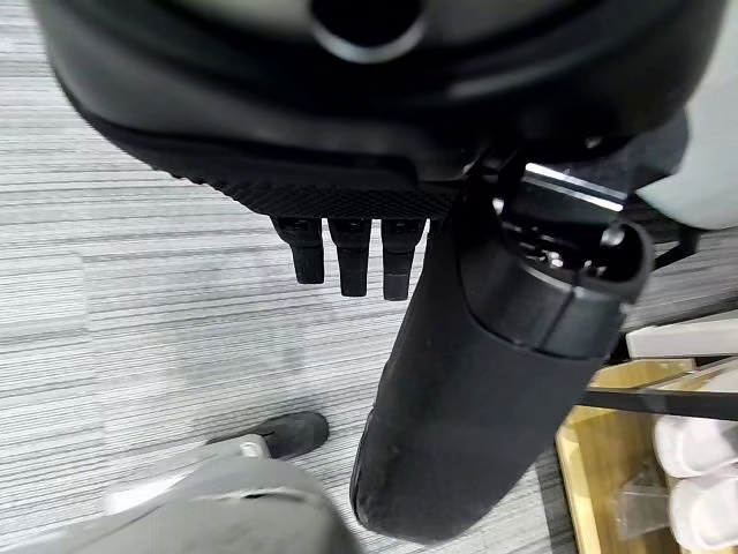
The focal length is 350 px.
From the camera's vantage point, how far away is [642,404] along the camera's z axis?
40.3 centimetres

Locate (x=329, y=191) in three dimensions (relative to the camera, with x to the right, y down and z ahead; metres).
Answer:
(-0.011, -0.020, 0.070)

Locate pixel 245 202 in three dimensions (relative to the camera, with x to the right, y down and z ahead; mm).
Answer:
(-34, -21, 84)

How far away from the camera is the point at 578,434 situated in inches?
21.57

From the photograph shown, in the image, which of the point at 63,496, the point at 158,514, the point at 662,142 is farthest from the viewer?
the point at 63,496

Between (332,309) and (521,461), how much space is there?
517mm

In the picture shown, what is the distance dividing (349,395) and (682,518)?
42.5 cm

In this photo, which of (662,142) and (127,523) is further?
(127,523)

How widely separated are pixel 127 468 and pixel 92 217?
0.353 metres

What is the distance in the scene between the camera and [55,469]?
0.458 metres

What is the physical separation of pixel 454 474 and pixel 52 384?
0.616 meters

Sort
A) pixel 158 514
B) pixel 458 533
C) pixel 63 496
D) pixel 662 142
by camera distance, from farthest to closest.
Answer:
pixel 63 496, pixel 158 514, pixel 458 533, pixel 662 142

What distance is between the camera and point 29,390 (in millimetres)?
459

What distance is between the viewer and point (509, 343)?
0.054 metres

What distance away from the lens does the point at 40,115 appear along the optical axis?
49.5 cm

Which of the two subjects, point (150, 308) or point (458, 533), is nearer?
point (458, 533)

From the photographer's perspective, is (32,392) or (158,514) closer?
(158,514)

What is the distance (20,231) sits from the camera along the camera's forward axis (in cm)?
47.4

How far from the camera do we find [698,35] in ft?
0.131

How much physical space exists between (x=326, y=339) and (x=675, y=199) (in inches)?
23.76

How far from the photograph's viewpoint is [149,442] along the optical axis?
0.486 m

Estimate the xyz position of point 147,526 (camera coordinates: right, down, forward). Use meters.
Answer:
(-0.086, 0.085, 0.126)

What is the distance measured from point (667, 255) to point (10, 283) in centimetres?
113.3
